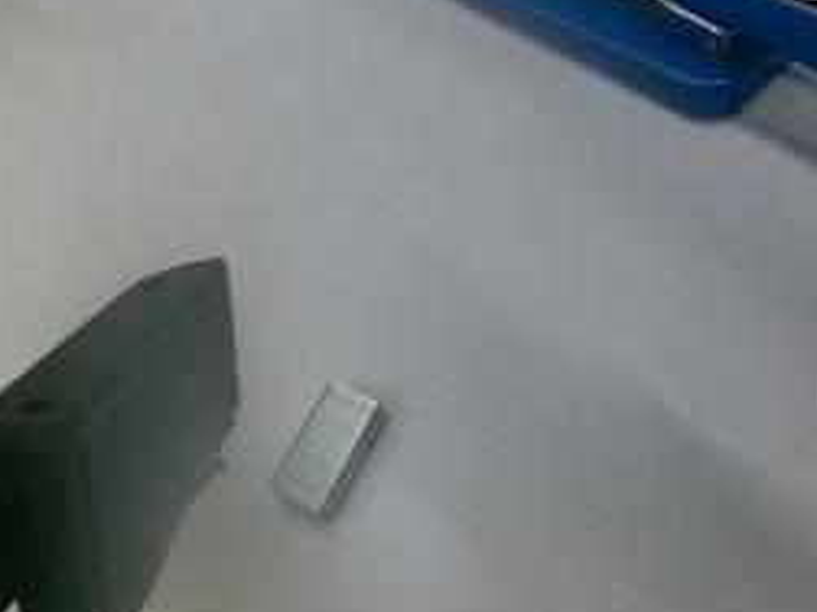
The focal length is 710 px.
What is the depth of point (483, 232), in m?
0.174
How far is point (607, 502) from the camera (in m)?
0.134
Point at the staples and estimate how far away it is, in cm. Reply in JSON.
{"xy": [330, 447], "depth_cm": 14.1}
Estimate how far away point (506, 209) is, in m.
0.177
